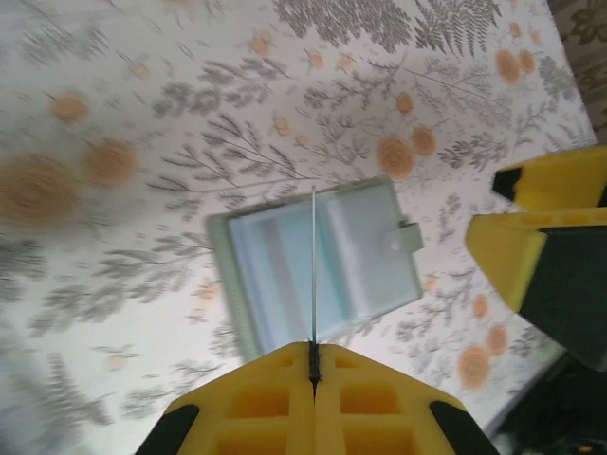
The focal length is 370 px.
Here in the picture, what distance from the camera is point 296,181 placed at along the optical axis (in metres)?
0.275

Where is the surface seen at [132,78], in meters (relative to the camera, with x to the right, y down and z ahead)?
(-0.110, -0.095, 0.231)

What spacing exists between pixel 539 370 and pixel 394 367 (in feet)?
0.623

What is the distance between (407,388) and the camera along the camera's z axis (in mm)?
68

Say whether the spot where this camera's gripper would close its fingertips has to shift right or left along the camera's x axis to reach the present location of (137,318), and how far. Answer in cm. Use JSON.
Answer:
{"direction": "left", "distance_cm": 10.1}

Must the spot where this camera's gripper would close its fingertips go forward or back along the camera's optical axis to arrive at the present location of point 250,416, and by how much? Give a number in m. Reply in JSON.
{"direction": "back", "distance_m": 0.021}

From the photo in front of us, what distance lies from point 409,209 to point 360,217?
0.215 feet

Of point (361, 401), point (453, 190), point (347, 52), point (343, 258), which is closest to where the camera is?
point (361, 401)

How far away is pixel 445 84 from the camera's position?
14.37 inches

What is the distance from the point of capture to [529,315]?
0.139 metres

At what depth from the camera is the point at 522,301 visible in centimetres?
13.9

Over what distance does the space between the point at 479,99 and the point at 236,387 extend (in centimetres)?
40.7

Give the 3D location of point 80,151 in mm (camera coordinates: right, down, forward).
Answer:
(-132, -45, 213)

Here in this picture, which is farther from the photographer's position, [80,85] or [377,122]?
[377,122]

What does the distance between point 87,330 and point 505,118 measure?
0.432 metres

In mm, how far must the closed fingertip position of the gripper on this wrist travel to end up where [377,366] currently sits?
22

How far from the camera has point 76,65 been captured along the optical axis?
0.713 ft

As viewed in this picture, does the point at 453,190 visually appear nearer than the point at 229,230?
No

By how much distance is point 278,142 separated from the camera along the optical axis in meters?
0.272

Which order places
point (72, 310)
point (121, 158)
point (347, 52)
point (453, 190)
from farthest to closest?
point (453, 190) → point (347, 52) → point (121, 158) → point (72, 310)

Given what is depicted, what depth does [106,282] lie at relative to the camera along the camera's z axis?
0.691 feet

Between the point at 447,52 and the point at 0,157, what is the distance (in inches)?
15.02

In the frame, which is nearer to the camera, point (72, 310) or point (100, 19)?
point (72, 310)

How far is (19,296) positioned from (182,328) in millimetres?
86

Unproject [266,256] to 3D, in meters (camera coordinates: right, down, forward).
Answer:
(-0.027, 0.019, 0.246)

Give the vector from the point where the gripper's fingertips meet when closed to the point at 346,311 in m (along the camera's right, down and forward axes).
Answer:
(0.027, 0.026, 0.174)

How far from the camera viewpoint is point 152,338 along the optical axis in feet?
0.714
